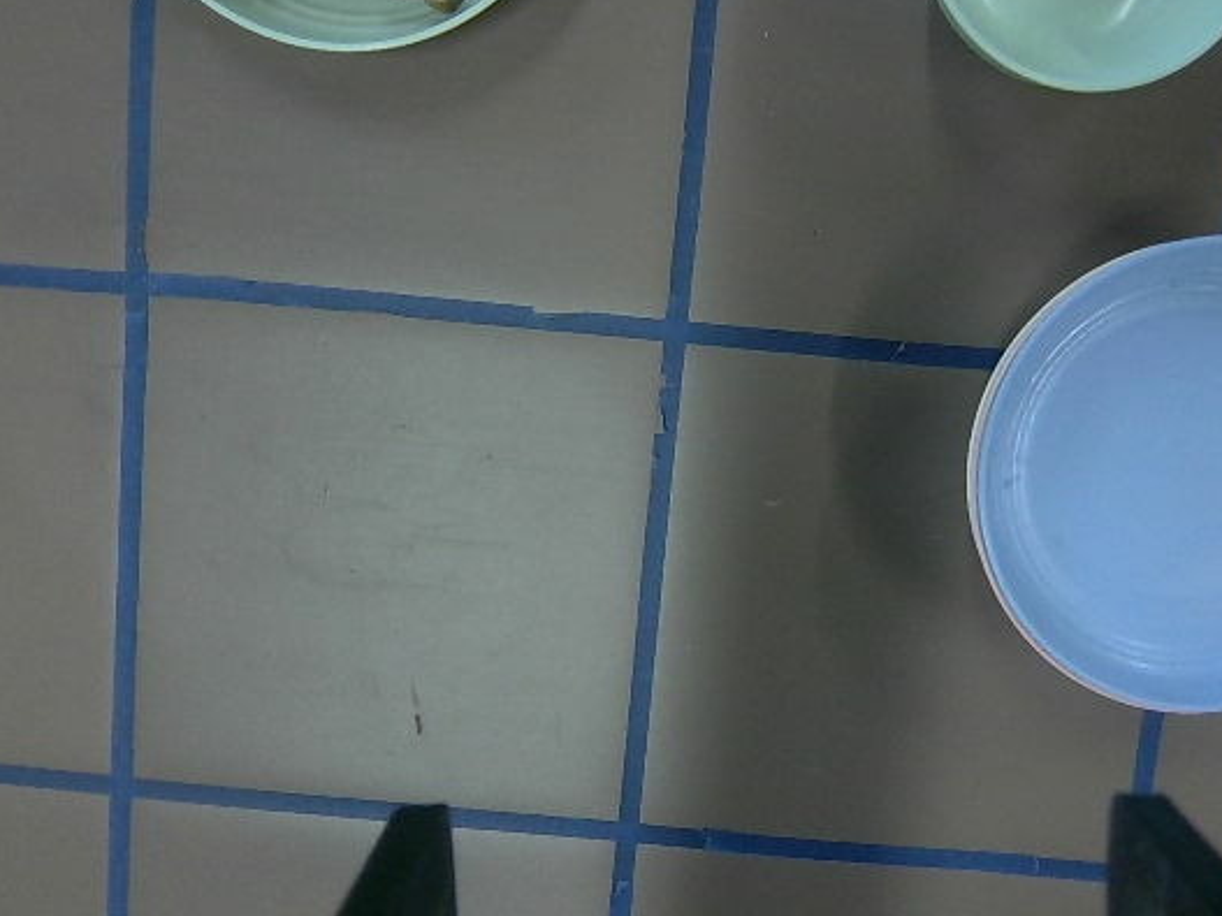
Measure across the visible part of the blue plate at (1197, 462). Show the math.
Actual span: about 20.4 cm
Edges: (1197, 240), (1197, 710)
Span in pixels = 710 - 240 = 470 px
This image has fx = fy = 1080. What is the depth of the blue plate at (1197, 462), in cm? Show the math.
Distance = focal length * actual span / span in pixels = 1080 * 20.4 / 470 = 46.9 cm
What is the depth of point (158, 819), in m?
0.517
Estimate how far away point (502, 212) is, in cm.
48.0
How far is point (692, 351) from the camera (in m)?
0.488
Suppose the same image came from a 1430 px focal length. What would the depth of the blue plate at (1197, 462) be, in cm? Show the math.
Distance = focal length * actual span / span in pixels = 1430 * 20.4 / 470 = 62.1 cm
